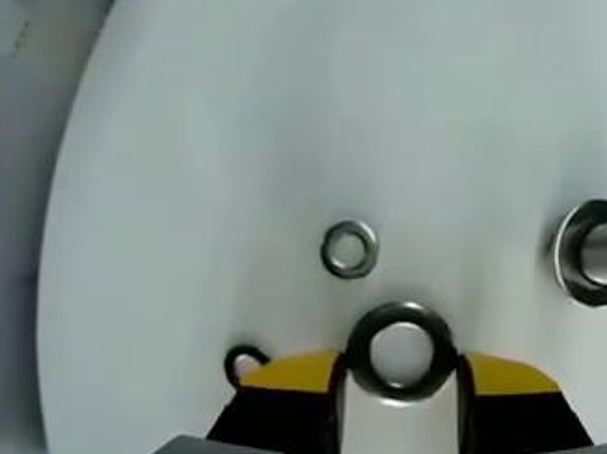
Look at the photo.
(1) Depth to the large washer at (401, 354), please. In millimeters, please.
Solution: Somewhere near 123mm.
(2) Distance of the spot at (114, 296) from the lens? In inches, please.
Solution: The spot at (114, 296) sits about 5.9in away.
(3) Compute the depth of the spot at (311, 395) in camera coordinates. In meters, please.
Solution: I'd estimate 0.084m.
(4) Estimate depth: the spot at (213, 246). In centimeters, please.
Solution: Close to 14.0cm.
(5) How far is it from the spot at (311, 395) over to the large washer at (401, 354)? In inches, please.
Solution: About 1.9in, straight-line.
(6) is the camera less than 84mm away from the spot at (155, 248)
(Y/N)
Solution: N
